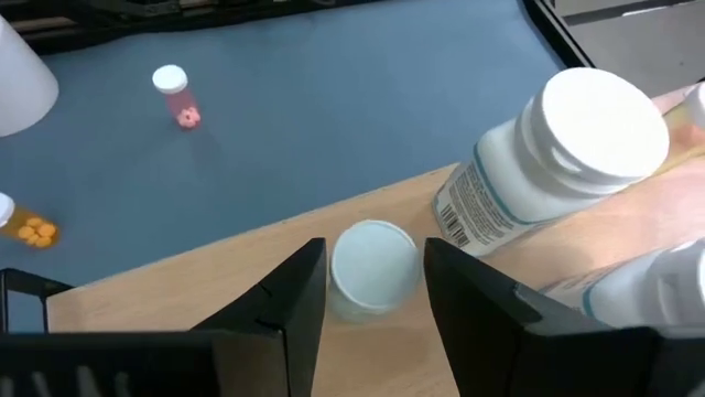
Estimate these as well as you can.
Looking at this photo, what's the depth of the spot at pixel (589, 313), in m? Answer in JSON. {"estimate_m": 0.111}
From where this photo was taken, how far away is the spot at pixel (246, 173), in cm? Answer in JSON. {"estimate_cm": 33.7}
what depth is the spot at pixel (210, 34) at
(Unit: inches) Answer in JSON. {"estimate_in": 15.7}
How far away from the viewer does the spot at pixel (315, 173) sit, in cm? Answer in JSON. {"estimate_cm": 34.5}
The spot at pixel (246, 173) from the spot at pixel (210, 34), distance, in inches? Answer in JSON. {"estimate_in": 7.2}
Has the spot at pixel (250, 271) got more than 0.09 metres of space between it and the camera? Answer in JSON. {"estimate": true}
